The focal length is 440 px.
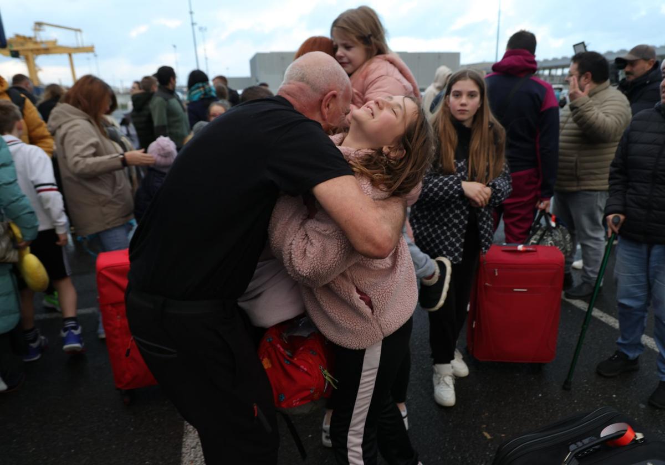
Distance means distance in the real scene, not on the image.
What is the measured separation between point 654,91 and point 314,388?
477 cm

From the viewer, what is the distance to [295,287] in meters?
1.53

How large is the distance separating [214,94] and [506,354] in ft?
17.7

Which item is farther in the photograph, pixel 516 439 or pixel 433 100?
pixel 433 100

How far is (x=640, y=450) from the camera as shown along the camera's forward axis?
140 centimetres

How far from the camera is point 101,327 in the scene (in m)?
3.57

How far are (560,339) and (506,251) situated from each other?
43.9 inches

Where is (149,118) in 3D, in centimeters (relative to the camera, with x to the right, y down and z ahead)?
(-241, -151, 578)

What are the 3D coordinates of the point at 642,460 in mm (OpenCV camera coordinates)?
(963, 711, 1366)

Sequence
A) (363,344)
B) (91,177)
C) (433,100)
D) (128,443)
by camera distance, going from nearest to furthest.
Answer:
(363,344) → (128,443) → (91,177) → (433,100)

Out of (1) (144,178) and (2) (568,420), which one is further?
(1) (144,178)

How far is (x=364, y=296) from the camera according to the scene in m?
1.48

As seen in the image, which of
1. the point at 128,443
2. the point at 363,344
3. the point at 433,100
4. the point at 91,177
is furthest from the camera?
the point at 433,100

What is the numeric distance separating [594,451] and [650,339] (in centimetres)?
248

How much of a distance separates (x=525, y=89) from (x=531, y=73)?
0.18 meters

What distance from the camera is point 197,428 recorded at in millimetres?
1469

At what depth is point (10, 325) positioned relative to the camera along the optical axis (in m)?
2.78

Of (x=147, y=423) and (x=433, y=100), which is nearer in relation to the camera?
(x=147, y=423)

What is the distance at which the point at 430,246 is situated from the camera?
266cm

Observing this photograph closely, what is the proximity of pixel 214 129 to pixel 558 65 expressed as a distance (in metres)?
31.2

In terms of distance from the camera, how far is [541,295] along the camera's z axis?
8.93ft

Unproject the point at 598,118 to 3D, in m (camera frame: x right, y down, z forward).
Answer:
(2.15, -0.93, 3.55)

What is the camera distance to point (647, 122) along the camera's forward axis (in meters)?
2.61
